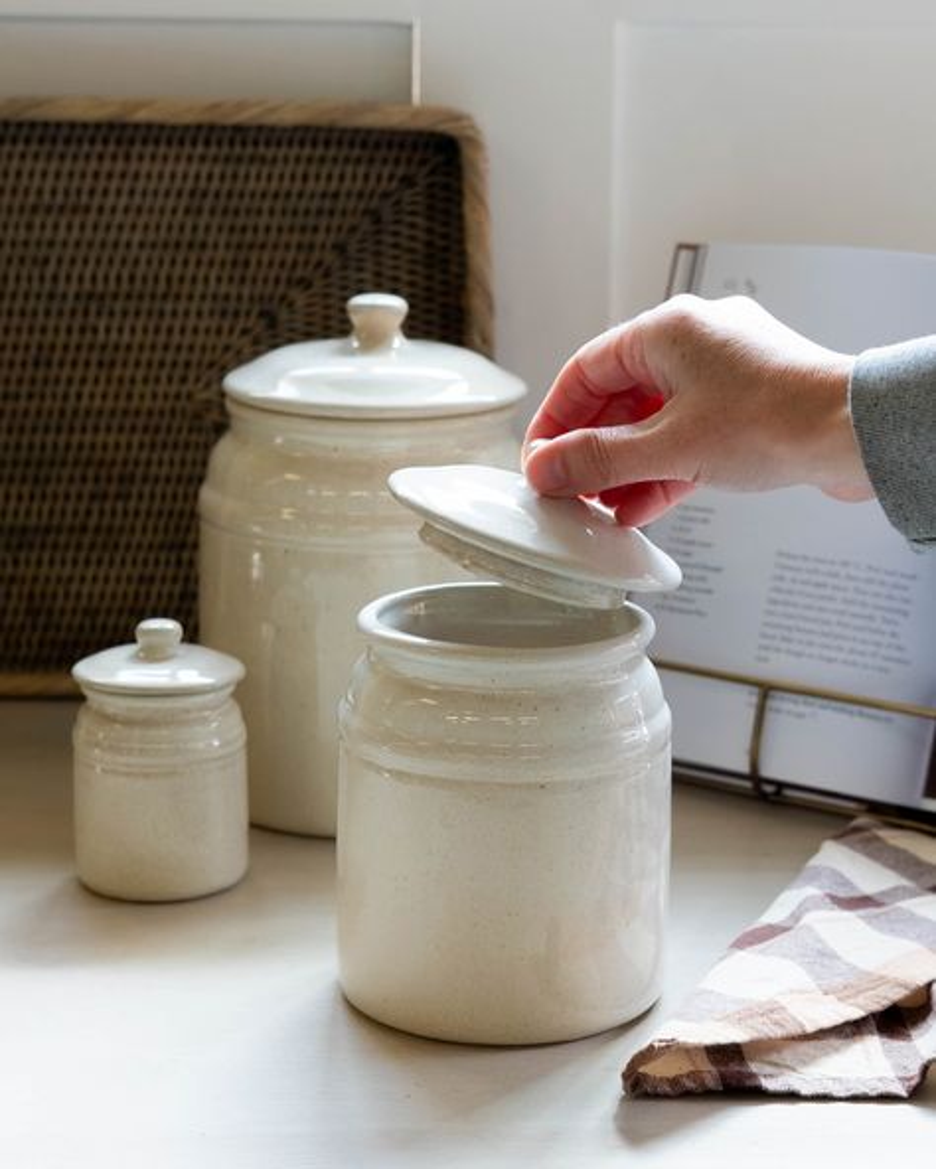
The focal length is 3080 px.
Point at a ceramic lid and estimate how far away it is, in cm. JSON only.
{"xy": [374, 372], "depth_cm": 158.4}
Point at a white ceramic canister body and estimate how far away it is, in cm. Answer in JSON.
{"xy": [326, 536], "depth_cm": 157.3}
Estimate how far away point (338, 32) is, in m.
1.790
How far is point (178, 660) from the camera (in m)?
1.529
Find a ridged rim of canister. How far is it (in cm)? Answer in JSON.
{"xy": [504, 648], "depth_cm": 134.6}
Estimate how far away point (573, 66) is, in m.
1.791
